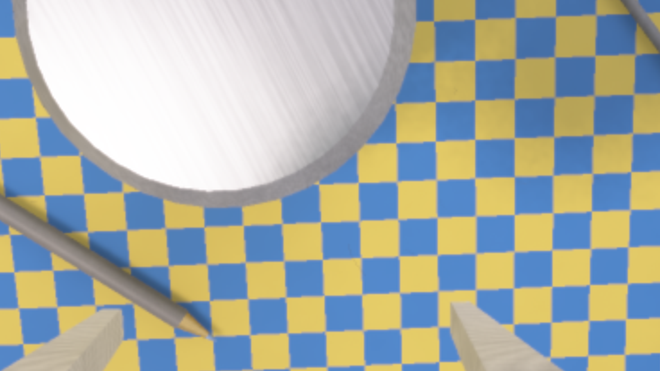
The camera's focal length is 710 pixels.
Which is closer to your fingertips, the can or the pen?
can
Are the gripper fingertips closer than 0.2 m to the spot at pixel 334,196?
Yes
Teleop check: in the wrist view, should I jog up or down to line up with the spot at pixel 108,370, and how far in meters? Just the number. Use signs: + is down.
0.058
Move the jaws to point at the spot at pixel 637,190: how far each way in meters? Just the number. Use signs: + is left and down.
-0.115, -0.007
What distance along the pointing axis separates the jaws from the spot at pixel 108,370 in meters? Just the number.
0.099
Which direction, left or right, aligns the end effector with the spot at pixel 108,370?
left
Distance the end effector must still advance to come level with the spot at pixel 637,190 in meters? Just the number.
0.097
